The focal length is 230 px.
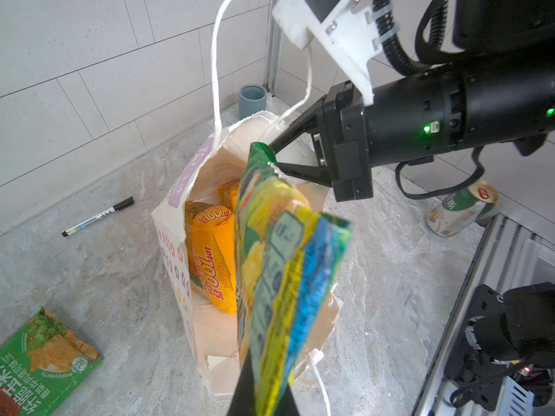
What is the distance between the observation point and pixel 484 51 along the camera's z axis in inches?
6.35

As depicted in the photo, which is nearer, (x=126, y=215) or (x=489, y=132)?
(x=489, y=132)

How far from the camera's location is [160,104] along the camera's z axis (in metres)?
0.56

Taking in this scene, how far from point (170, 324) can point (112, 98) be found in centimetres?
44.3

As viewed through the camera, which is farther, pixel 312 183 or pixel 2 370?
pixel 2 370

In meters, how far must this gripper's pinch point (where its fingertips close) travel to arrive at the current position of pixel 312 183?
0.17

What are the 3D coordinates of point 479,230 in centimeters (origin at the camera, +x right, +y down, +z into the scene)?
(45.5, 5.0, 56.8)

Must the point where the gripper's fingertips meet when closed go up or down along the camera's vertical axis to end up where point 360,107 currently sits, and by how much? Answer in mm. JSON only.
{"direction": "up", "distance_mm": 119}

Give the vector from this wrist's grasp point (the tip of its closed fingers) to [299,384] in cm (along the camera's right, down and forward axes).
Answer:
(4.1, 19.9, 25.9)

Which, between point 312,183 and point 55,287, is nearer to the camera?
point 312,183

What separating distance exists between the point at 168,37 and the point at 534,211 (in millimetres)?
870

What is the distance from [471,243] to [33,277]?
87.8 centimetres

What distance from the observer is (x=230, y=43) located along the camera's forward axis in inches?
24.82

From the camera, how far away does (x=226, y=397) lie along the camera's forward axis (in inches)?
9.17

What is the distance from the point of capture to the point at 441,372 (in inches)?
15.33

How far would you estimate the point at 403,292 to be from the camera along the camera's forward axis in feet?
1.51

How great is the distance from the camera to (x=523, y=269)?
52.0cm

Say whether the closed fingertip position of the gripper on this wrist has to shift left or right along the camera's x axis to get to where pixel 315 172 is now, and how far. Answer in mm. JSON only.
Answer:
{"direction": "right", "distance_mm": 42}

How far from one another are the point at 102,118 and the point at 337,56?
0.53 m

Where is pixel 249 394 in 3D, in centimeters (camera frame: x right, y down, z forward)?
(-0.8, 4.8, 6.1)

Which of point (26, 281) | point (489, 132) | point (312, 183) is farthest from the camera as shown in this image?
point (26, 281)

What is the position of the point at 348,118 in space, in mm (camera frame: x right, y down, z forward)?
(49, -58, 171)

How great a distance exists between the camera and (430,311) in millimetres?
446

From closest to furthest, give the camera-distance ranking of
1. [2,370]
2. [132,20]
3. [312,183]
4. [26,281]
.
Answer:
[312,183], [2,370], [26,281], [132,20]

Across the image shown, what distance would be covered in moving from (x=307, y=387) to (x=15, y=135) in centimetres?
63.2

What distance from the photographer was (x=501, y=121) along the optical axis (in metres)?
0.16

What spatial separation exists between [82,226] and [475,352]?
2.450 feet
